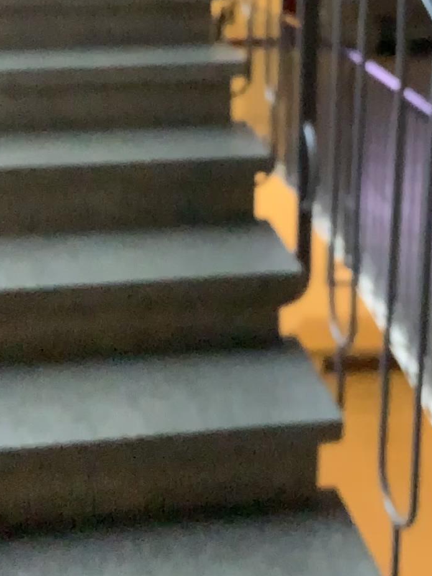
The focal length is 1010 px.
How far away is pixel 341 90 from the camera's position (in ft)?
5.70

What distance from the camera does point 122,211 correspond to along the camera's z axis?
221 cm

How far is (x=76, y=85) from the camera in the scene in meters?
2.40

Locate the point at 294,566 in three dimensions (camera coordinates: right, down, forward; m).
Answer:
(0.12, 0.43, 1.66)

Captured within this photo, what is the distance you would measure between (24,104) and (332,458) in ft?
3.72

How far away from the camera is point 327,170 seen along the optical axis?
6.02 feet

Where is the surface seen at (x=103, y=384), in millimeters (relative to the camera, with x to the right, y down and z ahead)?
(-207, 176, 1899)

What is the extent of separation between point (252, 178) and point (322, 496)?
723 millimetres

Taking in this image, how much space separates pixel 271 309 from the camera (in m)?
2.03

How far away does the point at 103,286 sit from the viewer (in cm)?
195

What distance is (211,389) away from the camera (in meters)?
1.88

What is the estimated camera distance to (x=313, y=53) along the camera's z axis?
1817 millimetres

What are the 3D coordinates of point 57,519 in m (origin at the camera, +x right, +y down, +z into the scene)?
(-0.27, 0.39, 1.78)

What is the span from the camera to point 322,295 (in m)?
1.88
